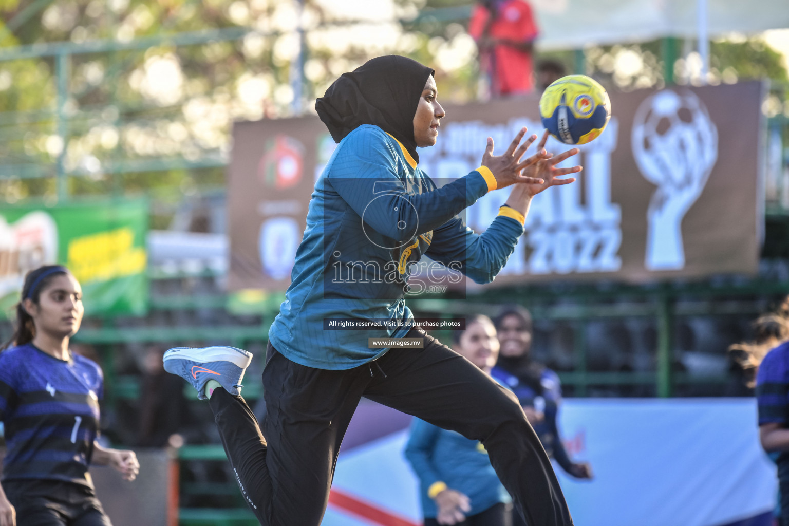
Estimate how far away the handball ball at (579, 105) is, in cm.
772.7
